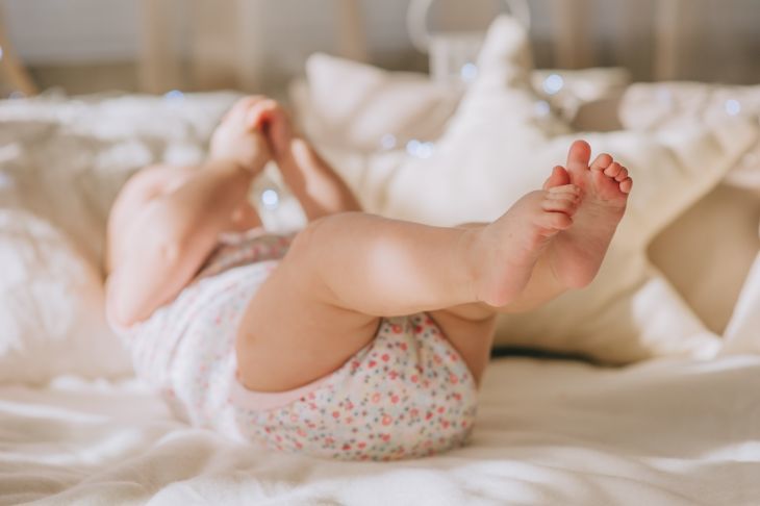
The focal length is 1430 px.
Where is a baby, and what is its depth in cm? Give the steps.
Location: (335, 293)
Endpoints: (106, 301), (593, 276)
Span in the image = √((593 - 106)² + (301 - 276)²) = 488 px
Real span ≈ 41.0 cm
Distance = focal length · real span / span in the image = 1430 · 41.0 / 488 = 120.1 cm
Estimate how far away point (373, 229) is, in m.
1.11
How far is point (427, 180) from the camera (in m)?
1.58
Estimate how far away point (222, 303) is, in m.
1.34
